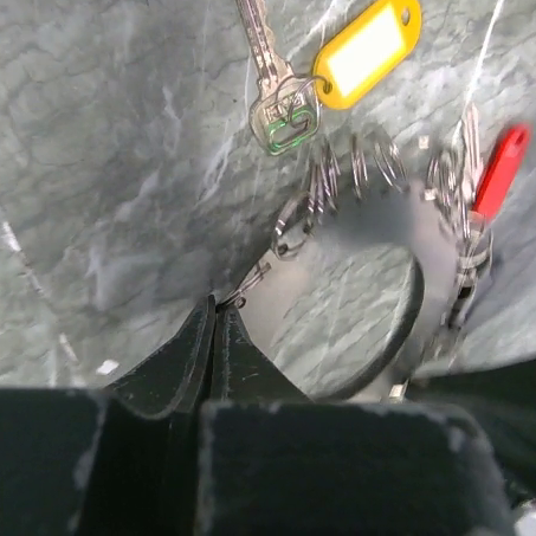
Which way should I push the red tag at (509, 152) to get it closer to the thin silvery key at (281, 89): left or right, from the camera's view?
(1) right
(2) left
=> (2)
Hauling the yellow-tagged key at (378, 39) over to the thin silvery key at (281, 89), which side of the yellow-tagged key at (378, 39) is the leading side, right or left?
(1) left
(2) right
=> (1)
Of the red tag at (509, 152) and the yellow-tagged key at (378, 39), how many sit further right in the photo than the yellow-tagged key at (378, 39): none or one?
(1) none
(2) one
=> (2)
